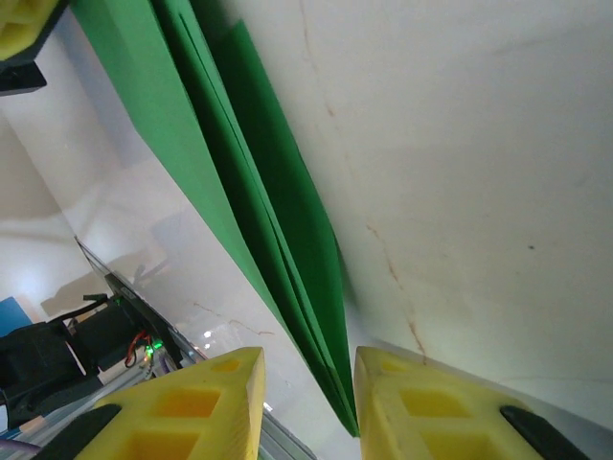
closer one (the spot at [314, 297], the spot at [105, 386]): The spot at [314, 297]
the spot at [528, 34] observed depth: 42 mm
the spot at [465, 318] observed depth: 70 mm
the spot at [314, 297] to the spot at [465, 318] dist: 33 mm
